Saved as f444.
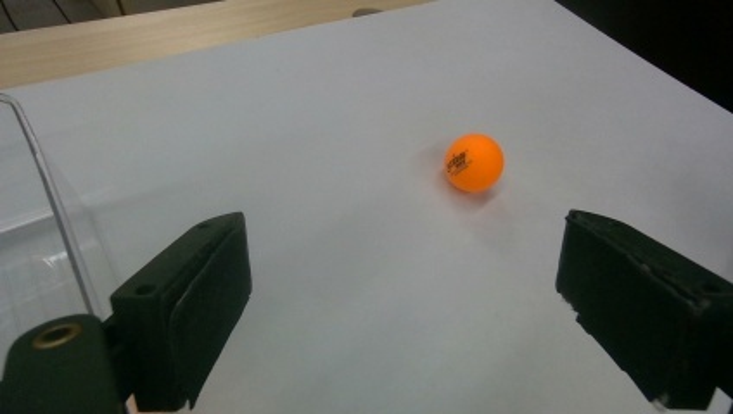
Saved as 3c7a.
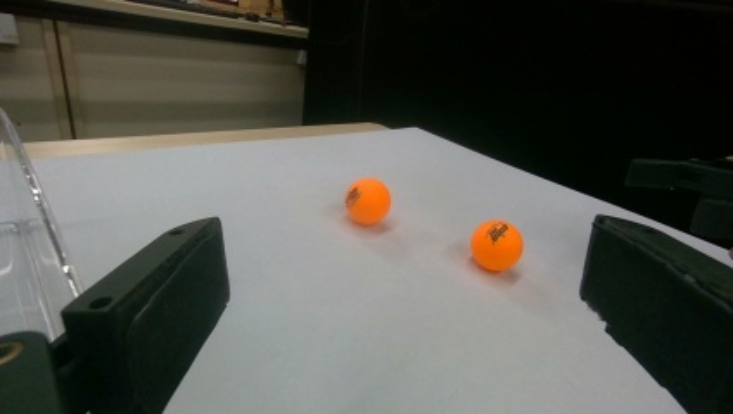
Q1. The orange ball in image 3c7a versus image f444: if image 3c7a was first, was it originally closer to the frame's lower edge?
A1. Yes

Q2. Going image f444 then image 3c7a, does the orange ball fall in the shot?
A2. Yes

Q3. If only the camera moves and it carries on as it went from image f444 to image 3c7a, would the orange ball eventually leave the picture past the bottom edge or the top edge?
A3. The bottom edge

